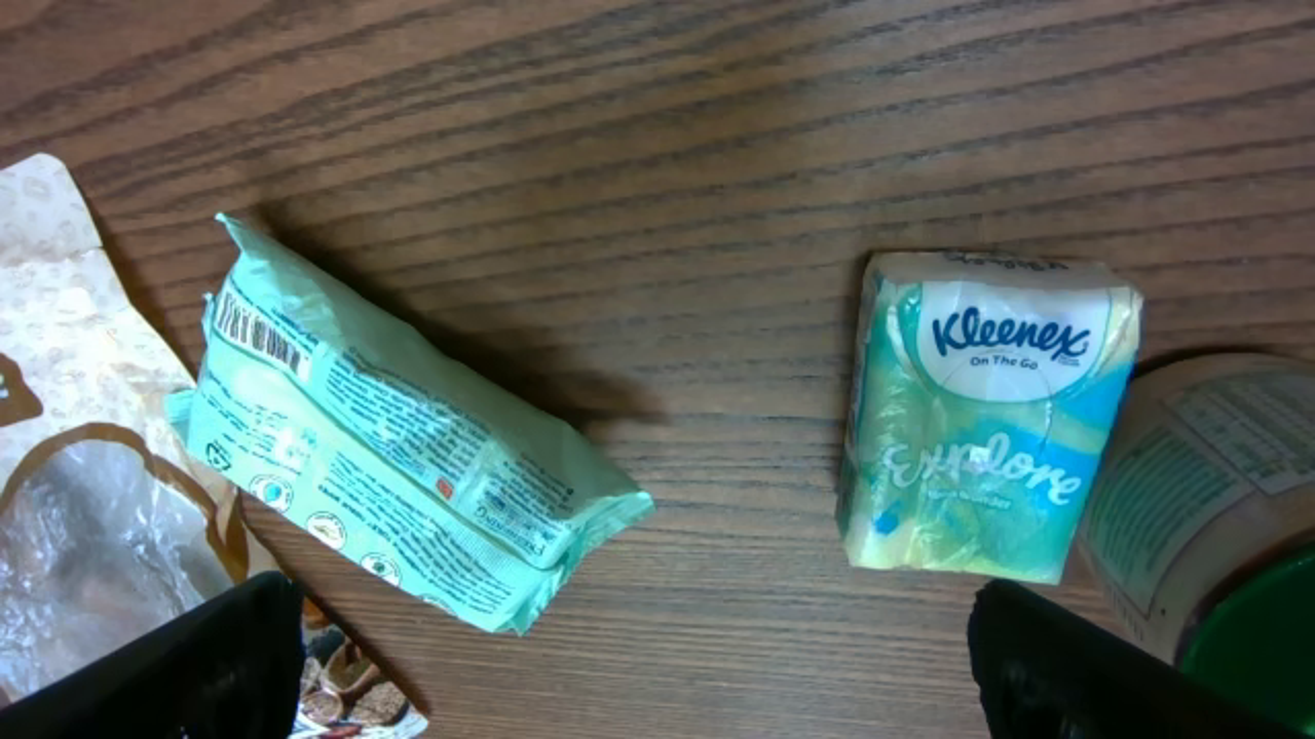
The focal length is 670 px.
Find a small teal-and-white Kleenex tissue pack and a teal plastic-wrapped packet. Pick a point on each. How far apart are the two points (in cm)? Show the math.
Small teal-and-white Kleenex tissue pack: at (989, 423), depth ≈ 14.0 cm
Teal plastic-wrapped packet: at (391, 442), depth ≈ 16.7 cm
Difference in the image plane ≈ 13.7 cm
Depth difference = 16.7 - 14.0 = 2.7 cm
Total distance = √(difference in the image plane² + depth difference²) = √(13.7² + 2.7²) = 14.0 cm
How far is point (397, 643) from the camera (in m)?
0.243
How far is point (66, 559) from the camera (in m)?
0.216
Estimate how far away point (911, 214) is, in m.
0.152
